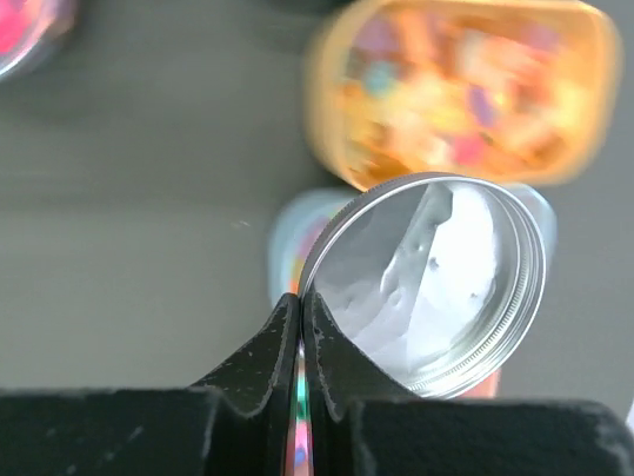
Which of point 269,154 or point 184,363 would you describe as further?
point 184,363

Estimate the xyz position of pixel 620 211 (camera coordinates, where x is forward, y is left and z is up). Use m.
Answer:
(0.397, -0.263, 0.023)

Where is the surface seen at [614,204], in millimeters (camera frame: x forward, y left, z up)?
(391, -254, 29)

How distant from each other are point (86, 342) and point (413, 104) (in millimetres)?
236

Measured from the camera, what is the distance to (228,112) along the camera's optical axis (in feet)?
0.821

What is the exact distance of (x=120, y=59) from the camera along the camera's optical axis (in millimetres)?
223

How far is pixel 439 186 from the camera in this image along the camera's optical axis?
153 mm

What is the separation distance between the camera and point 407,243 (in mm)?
154

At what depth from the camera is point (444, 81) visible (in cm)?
27.9

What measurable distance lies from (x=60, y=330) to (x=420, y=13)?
266mm

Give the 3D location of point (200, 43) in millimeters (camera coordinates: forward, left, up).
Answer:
(234, 59, 99)

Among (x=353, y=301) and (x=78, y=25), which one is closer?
(x=353, y=301)

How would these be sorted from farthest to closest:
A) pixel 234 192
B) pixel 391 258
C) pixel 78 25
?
1. pixel 234 192
2. pixel 78 25
3. pixel 391 258

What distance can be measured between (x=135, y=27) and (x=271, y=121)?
8.1 cm

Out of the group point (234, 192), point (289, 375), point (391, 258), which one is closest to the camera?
point (289, 375)

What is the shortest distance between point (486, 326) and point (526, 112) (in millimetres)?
183

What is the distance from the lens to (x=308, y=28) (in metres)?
0.252

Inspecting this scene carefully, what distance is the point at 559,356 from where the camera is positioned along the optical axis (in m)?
0.433

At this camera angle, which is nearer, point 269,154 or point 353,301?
point 353,301

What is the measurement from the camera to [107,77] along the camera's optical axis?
223 millimetres

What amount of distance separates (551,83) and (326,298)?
0.233 metres

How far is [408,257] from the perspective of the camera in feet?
0.509

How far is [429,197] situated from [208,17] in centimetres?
15.5
